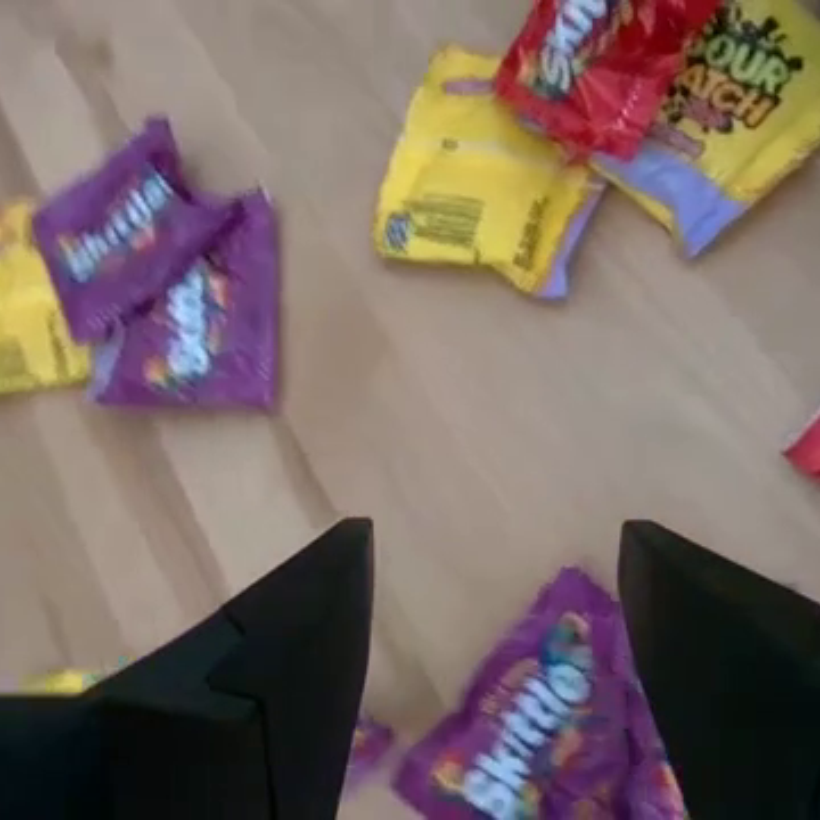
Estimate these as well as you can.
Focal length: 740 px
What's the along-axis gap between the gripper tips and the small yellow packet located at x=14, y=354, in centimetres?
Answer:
18.6 centimetres
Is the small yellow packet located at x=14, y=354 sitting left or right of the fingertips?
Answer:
Left
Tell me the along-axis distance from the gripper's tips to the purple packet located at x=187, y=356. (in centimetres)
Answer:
16.0 centimetres
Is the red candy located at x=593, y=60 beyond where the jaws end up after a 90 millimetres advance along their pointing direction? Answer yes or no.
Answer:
Yes
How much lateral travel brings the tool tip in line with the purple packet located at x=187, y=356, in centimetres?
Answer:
Left: 9.8 centimetres
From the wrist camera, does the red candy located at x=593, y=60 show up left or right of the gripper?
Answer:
Right
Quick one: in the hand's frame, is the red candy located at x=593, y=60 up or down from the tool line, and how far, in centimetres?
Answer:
Up: 7.7 centimetres
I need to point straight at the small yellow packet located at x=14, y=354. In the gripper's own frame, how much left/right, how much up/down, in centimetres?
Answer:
Left: 17.6 centimetres, down: 2.5 centimetres
